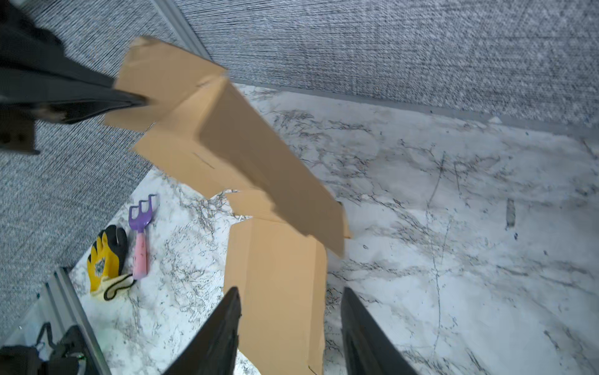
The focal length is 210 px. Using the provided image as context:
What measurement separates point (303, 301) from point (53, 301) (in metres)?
0.713

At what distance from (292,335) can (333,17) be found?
1.688 ft

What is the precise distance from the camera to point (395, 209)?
0.358 m

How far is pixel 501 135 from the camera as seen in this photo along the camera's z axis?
35.2 centimetres

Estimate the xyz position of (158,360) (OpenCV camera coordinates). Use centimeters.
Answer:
(-23.9, 30.8, 38.2)

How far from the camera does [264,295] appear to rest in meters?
0.302

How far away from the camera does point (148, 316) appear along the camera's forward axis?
42.9 centimetres

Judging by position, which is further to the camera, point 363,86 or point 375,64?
point 363,86

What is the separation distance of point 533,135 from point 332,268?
37.9 centimetres

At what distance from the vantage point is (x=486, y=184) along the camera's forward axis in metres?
0.328

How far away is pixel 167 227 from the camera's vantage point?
522 mm

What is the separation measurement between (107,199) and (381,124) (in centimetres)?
80.8

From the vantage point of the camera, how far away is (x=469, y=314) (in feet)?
0.888

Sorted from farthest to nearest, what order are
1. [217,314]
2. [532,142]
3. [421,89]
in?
[421,89]
[532,142]
[217,314]

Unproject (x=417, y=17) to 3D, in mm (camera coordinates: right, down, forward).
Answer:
(212, -251, 348)

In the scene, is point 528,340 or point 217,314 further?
point 528,340

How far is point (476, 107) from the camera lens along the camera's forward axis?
15.65 inches
